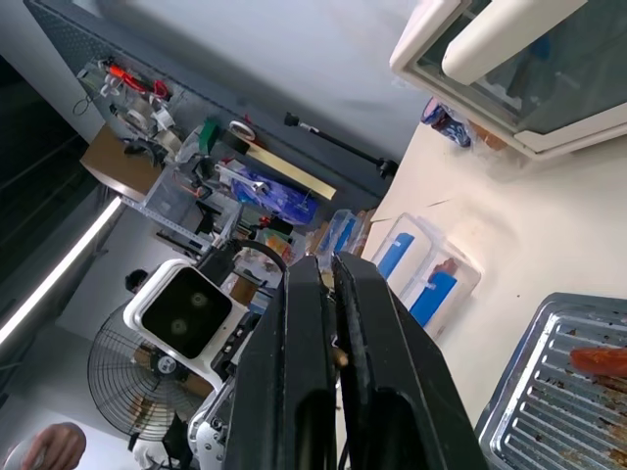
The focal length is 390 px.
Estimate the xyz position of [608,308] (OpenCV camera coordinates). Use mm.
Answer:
(189, 47, 239)

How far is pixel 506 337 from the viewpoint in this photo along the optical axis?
323mm

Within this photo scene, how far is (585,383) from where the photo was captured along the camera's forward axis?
233 mm

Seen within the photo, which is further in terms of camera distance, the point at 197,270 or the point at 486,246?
the point at 486,246

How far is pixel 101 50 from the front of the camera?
4.007ft

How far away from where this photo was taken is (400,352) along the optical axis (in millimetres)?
63

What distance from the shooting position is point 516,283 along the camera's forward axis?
34.1cm

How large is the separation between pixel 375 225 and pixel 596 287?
0.535m

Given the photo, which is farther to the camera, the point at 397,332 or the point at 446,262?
the point at 446,262

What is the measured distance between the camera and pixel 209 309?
0.729ft

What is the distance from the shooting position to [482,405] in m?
0.310

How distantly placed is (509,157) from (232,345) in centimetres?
38.2

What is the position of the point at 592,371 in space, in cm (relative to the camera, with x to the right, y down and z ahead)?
(16.6, 8.1, 22.3)

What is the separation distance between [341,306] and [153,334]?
0.536ft

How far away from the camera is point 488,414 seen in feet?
0.908

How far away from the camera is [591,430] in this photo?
218mm

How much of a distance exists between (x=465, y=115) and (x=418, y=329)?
0.322 meters

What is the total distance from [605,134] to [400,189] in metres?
0.463

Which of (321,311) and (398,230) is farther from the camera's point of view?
(398,230)

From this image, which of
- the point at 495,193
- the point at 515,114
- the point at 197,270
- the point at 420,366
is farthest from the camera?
the point at 495,193

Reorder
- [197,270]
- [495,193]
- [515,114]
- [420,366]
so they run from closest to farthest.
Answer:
1. [420,366]
2. [197,270]
3. [515,114]
4. [495,193]

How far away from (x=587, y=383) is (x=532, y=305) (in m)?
0.086

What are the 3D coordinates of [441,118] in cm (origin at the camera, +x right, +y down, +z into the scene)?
(17.9, -15.5, 51.7)
